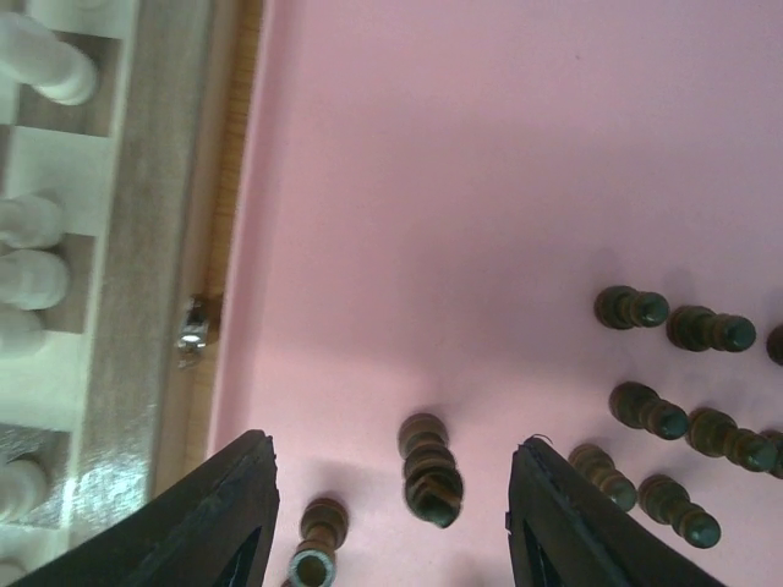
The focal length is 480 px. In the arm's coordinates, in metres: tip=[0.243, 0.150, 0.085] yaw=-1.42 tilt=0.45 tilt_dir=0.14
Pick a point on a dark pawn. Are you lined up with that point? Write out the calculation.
Dark pawn: pixel (664, 500)
Where the gripper would land: (398, 389)
Offset right in the picture ≈ 0.090 m
Offset up in the picture ≈ -0.035 m
Picture right, in the arm's axes = (cos(yaw), sin(yaw)) = (cos(-1.42), sin(-1.42)) = (0.150, -0.989)
Picture up, in the arm's axes = (-sin(yaw), cos(yaw)) = (0.989, 0.150)
Move = offset right × picture right + offset up × picture up = 0.090 × (0.150, -0.989) + (-0.035) × (0.989, 0.150) = (-0.021, -0.094) m
New position = tip + move = (0.243, 0.150) + (-0.021, -0.094) = (0.222, 0.056) m
Distance to move = √((-0.021)² + (-0.094)²) = 0.096 m
Lined up (within 0.02 m)? 0.096 ≥ 0.02, so no
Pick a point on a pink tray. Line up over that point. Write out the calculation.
Pink tray: pixel (466, 164)
Where the gripper would land: (398, 389)
Offset right in the picture ≈ 0.024 m
Offset up in the picture ≈ 0.080 m
Picture right, in the arm's axes = (cos(yaw), sin(yaw)) = (cos(-1.42), sin(-1.42)) = (0.150, -0.989)
Picture up, in the arm's axes = (-sin(yaw), cos(yaw)) = (0.989, 0.150)
Move = offset right × picture right + offset up × picture up = 0.024 × (0.150, -0.989) + 0.080 × (0.989, 0.150) = (0.083, -0.012) m
New position = tip + move = (0.243, 0.150) + (0.083, -0.012) = (0.326, 0.138) m
Distance to move = √(0.083² + (-0.012)²) = 0.084 m
Lined up before the move (within 0.02 m)? 0.084 ≥ 0.02, so no
